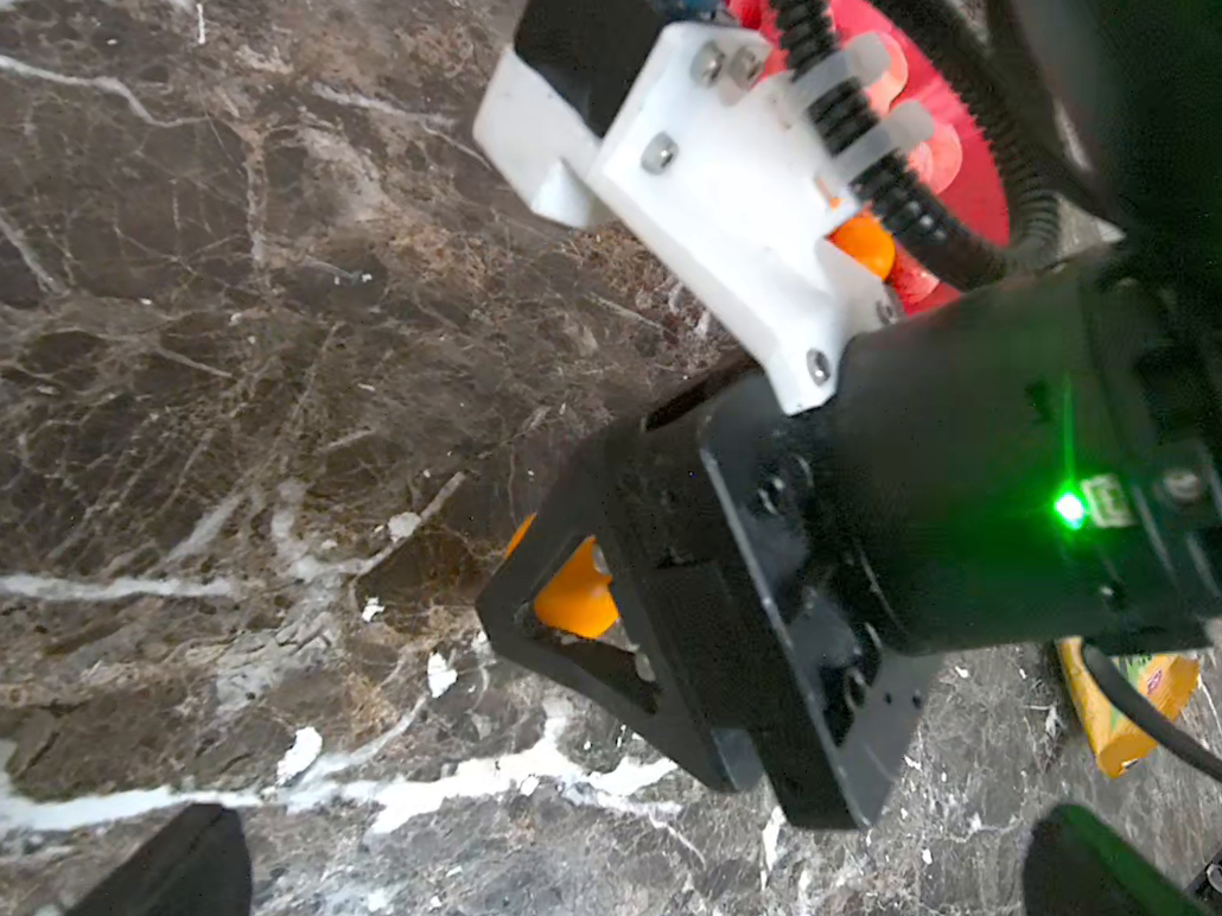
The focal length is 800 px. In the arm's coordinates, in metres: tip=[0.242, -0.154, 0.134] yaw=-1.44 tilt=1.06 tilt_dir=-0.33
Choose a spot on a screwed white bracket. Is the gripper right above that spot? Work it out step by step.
Screwed white bracket: pixel (725, 205)
Going straight down, the gripper lands at: (294, 819)
Gap right in the image ≈ 0.022 m
Gap up in the image ≈ 0.098 m
Image right, in the arm's axes = (cos(yaw), sin(yaw)) = (cos(-1.44), sin(-1.44)) = (0.130, -0.991)
Image up, in the arm's axes = (-sin(yaw), cos(yaw)) = (0.991, 0.130)
Move = gap right × image right + gap up × image up = 0.022 × (0.130, -0.991) + 0.098 × (0.991, 0.130) = (0.100, -0.009) m
Goal = tip + move = (0.242, -0.154) + (0.100, -0.009) = (0.342, -0.163) m
Length of the move = √(0.100² + (-0.009)²) = 0.100 m
Lined up (within 0.02 m)? 0.100 ≥ 0.02, so no
